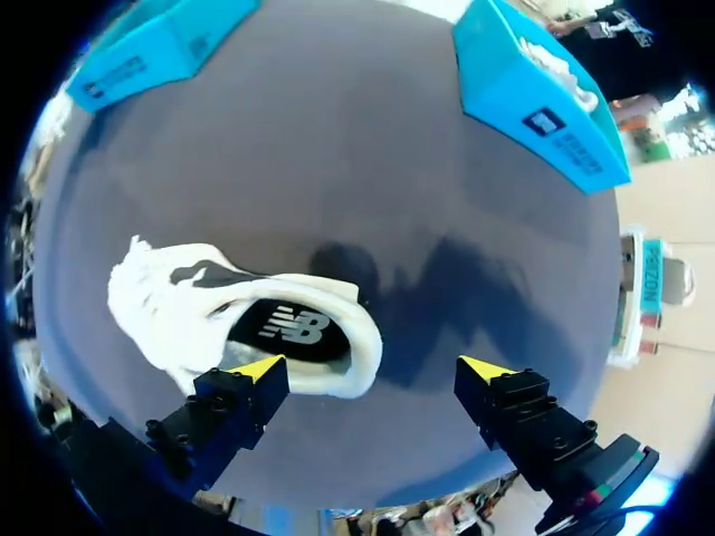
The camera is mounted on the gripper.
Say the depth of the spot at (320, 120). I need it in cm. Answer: About 22.0cm
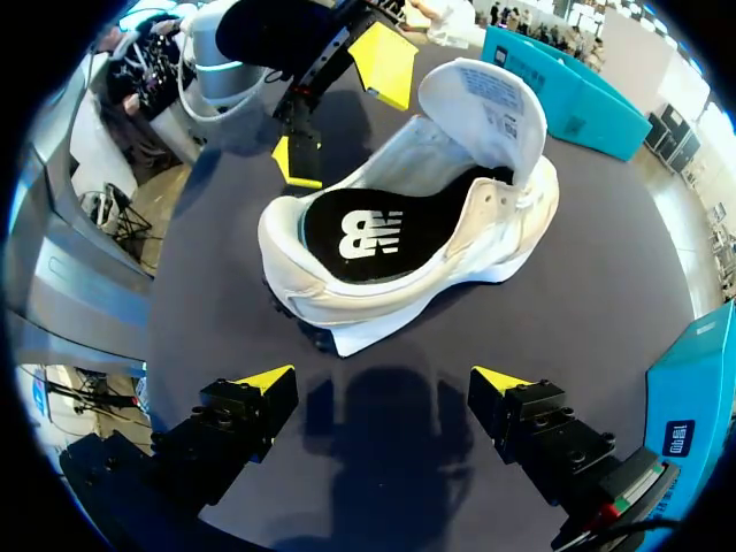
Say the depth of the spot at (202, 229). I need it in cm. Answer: About 24.1cm
